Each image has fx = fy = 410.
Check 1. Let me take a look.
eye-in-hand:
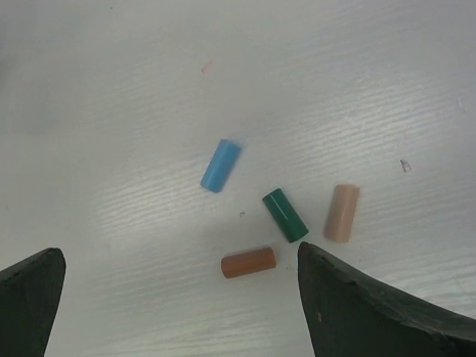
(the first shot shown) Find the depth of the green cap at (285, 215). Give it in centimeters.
~22.4 cm
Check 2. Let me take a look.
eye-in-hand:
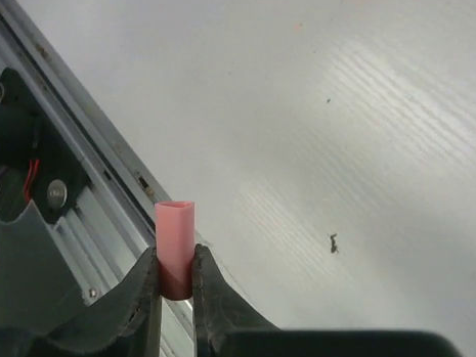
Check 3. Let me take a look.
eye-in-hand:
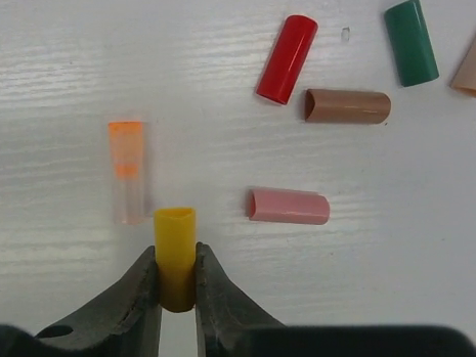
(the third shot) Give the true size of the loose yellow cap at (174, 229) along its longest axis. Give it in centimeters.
~3.3 cm
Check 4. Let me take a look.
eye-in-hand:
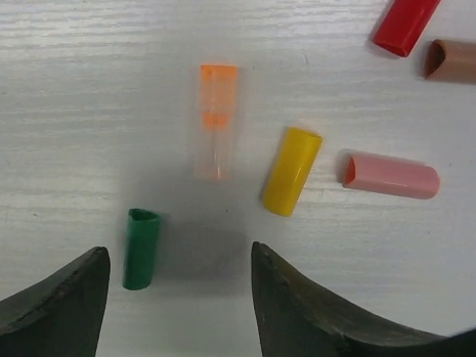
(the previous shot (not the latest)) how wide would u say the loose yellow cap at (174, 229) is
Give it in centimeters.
~1.2 cm
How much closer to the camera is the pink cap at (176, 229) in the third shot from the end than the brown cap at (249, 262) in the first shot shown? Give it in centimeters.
10.6 cm
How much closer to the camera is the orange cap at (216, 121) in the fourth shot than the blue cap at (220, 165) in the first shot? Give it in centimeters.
9.0 cm
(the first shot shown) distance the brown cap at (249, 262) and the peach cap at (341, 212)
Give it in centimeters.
~5.8 cm
